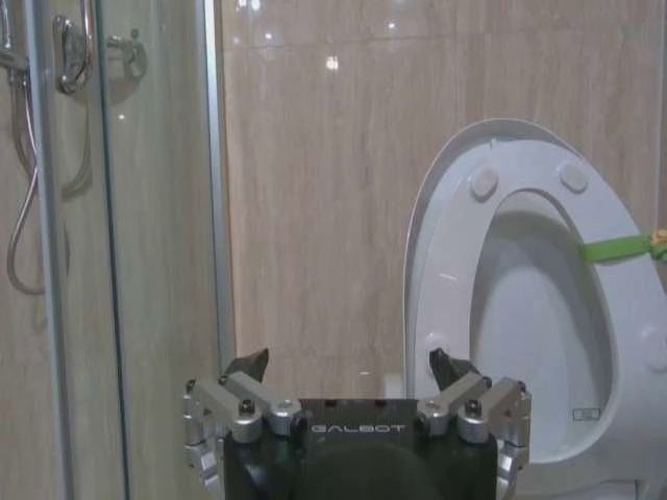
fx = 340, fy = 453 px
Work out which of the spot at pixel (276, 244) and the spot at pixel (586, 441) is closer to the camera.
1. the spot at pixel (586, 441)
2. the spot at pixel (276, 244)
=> 1.
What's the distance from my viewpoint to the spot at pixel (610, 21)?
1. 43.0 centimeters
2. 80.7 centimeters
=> 2.
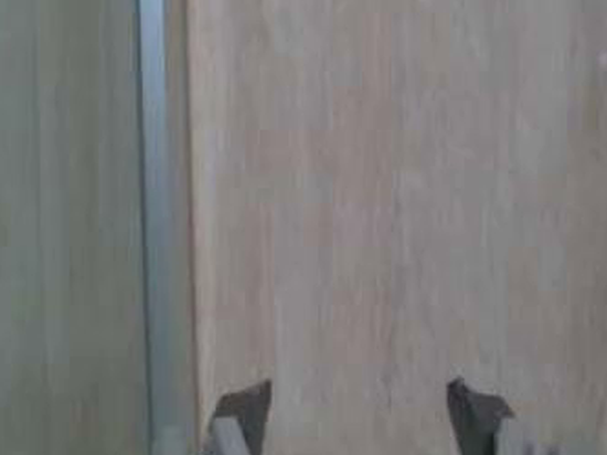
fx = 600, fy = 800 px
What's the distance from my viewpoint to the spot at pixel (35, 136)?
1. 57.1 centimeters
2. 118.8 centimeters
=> 1.
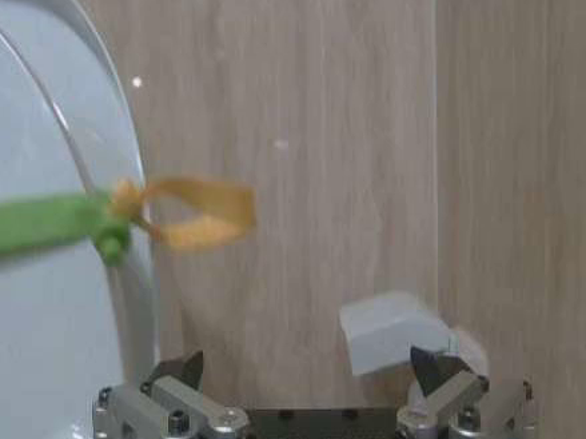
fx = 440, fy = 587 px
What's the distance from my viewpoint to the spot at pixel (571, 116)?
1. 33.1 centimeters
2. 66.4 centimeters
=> 1.
